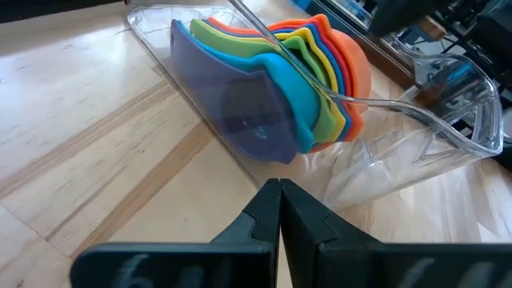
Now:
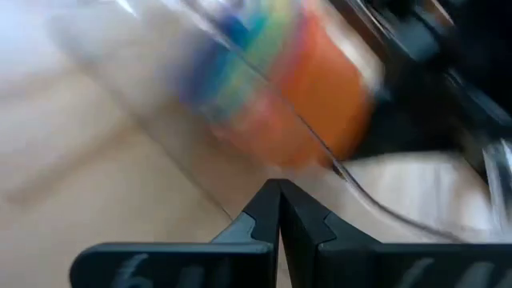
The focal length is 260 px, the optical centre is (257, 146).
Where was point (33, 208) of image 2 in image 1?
hidden
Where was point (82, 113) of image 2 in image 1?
[128, 156]
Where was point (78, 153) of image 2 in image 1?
[132, 194]
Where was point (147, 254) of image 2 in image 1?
on the gripper
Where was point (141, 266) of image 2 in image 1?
on the gripper
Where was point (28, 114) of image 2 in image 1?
[83, 164]
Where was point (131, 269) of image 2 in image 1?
on the gripper
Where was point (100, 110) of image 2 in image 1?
[143, 150]
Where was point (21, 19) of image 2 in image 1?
[62, 80]
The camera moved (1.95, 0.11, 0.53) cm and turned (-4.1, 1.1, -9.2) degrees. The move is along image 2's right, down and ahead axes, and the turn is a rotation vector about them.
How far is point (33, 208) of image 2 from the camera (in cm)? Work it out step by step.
In image 1: hidden, so can't triangulate
Depth ≈ 10.9 cm
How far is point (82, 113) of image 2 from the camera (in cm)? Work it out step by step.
In image 1: (128, 156)
Lens distortion: small
With the camera's turn undone = (128, 156) rotated by (4.1, -1.1, 9.2) degrees = (123, 116)
Shift in x = 123 − 82 = 41 px
Pixels from centre = 123 − 257 = -134 px
Depth = (focal length × move right − pixels from centre × move ahead) ÷ shift = (260 × 1.95 − (-134) × 0.53) ÷ 41 = (507 − (-71.02)) ÷ 41 = 578.02 ÷ 41 = 14.1 cm
